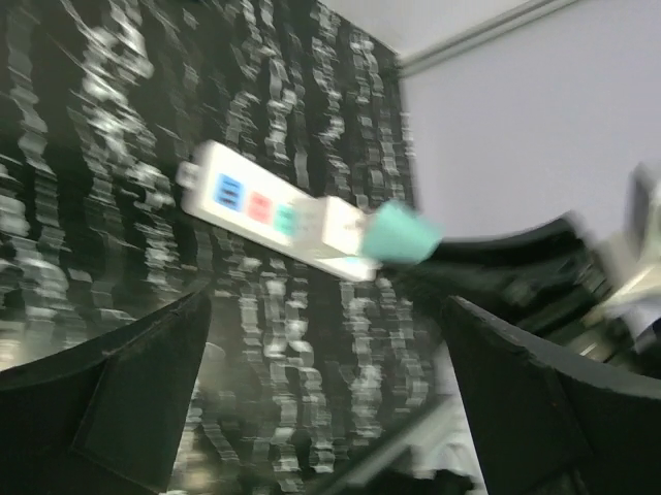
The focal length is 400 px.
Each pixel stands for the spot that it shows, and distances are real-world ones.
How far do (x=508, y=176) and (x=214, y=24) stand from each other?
22.86 inches

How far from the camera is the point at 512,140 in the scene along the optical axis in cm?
76.7

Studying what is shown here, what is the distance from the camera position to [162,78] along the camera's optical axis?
1.361 feet

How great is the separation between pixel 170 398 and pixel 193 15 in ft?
1.56

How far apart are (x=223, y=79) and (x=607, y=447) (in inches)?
19.88

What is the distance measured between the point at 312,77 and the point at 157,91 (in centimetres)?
26.5

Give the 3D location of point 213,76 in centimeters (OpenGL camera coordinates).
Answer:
(-13.8, 20.3, -46.5)

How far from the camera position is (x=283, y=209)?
1.588 feet

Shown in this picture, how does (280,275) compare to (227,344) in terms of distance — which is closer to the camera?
(227,344)

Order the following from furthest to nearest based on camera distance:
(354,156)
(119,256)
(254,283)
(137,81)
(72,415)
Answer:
(354,156) → (254,283) → (137,81) → (119,256) → (72,415)

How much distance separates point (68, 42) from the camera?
34.9 cm

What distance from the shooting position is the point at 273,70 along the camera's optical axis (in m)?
0.54

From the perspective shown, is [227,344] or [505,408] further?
[227,344]

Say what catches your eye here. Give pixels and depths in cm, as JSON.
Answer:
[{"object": "strip", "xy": [274, 211], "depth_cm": 47.2}, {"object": "plug", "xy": [339, 226], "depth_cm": 46.9}]

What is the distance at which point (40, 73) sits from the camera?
1.085 ft

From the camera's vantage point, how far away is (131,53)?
392 millimetres

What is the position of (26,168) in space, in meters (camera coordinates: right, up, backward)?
(-0.242, 0.065, -0.315)

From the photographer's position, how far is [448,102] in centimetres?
84.1
